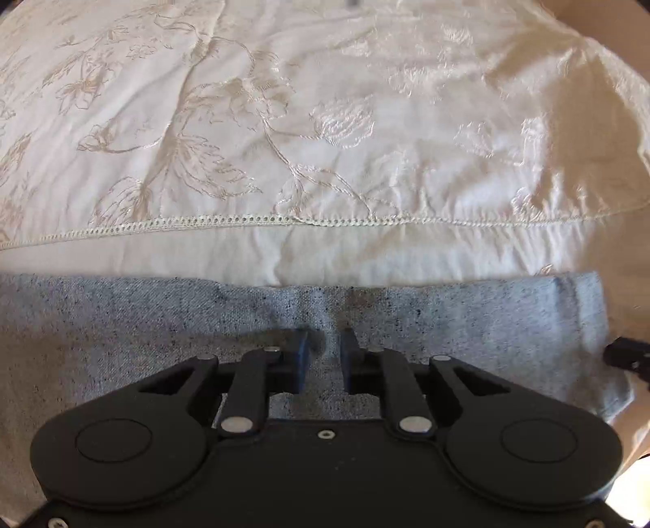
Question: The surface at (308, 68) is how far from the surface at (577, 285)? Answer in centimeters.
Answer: 31.3 centimetres or so.

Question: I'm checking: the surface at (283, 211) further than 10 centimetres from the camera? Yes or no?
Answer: Yes

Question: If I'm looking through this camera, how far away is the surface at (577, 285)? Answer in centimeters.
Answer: Roughly 20.3 centimetres.

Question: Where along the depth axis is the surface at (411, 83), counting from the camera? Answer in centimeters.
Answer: Depth: 24.9 centimetres.

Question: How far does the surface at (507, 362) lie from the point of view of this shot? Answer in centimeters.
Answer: Approximately 17.8 centimetres.

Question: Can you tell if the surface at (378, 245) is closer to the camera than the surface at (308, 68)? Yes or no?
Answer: Yes

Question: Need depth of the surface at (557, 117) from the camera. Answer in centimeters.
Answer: It's 25.9 centimetres away.

